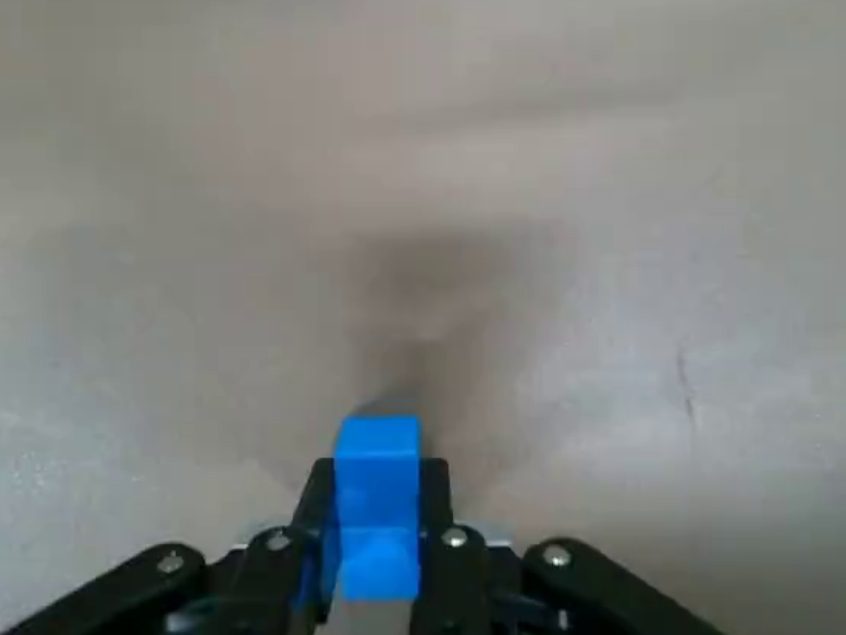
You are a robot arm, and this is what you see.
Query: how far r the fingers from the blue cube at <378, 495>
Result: ~2.2 cm
